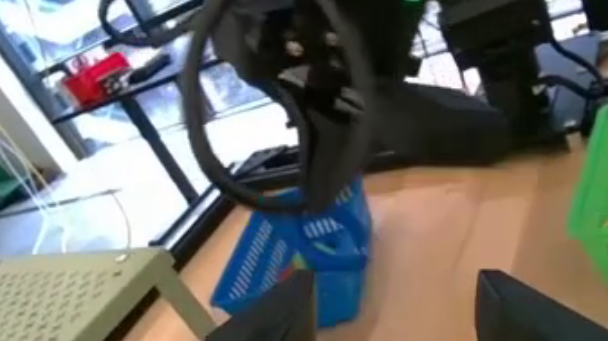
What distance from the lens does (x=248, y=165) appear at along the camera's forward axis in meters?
0.79

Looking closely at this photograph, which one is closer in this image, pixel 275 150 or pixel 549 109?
pixel 549 109

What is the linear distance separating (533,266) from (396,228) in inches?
5.87

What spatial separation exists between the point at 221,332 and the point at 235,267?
424mm

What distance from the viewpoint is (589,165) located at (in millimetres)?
374

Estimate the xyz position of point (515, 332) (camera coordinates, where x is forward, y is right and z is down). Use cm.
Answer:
(8.3, 3.1, 2.4)

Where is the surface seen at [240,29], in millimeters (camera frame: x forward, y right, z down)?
(274, -29, -64)

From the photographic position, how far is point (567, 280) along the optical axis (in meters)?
0.38

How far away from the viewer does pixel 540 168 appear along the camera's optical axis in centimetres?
49.8

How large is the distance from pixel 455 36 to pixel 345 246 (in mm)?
202

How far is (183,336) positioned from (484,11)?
1.283ft

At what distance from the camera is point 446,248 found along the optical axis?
466 millimetres

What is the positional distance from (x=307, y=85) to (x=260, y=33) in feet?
0.14

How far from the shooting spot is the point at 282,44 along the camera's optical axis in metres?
0.27

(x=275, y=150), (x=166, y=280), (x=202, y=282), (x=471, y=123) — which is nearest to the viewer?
(x=471, y=123)

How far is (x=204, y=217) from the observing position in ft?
2.33

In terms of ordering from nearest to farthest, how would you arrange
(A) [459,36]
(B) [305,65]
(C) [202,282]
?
(B) [305,65] < (A) [459,36] < (C) [202,282]

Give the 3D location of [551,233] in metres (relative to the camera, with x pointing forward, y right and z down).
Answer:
(0.421, 0.184, 0.047)

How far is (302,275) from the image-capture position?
0.334 ft

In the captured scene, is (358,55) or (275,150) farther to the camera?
(275,150)

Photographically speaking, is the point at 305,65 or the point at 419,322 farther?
the point at 419,322

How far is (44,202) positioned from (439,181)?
14.515 ft

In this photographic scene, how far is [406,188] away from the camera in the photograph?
581 millimetres
